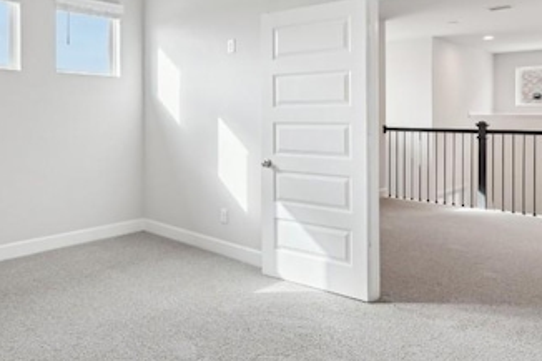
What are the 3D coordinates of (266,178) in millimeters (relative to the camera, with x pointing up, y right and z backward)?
(27, -58, -4101)

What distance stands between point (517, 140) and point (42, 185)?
999 centimetres

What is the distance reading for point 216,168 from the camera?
15.2 ft

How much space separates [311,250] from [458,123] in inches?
304

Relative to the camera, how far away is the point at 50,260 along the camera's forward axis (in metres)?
4.22

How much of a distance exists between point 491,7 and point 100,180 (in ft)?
18.4

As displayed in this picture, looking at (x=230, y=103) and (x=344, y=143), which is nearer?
(x=344, y=143)

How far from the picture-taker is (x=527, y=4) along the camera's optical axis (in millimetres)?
6989

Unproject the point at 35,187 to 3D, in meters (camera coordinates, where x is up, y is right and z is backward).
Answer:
(-0.07, -2.20, -4.33)

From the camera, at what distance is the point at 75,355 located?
2658 millimetres

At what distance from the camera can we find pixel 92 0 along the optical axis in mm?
4533

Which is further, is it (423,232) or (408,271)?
(423,232)

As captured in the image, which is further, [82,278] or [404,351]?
[82,278]

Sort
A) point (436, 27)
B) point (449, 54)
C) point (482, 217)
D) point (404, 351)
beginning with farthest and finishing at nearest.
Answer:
point (449, 54) → point (436, 27) → point (482, 217) → point (404, 351)

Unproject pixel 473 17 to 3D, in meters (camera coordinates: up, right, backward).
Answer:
(2.44, 2.90, -7.69)

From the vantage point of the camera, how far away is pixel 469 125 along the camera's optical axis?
11.2 m

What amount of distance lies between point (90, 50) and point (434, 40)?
6839 millimetres

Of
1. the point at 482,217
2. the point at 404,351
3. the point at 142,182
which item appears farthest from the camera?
the point at 482,217

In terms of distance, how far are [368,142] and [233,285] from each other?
146 centimetres

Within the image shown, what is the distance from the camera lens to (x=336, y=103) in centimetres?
366

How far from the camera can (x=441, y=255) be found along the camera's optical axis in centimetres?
496

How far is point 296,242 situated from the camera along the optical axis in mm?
4013

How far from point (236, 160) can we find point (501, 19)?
562 centimetres
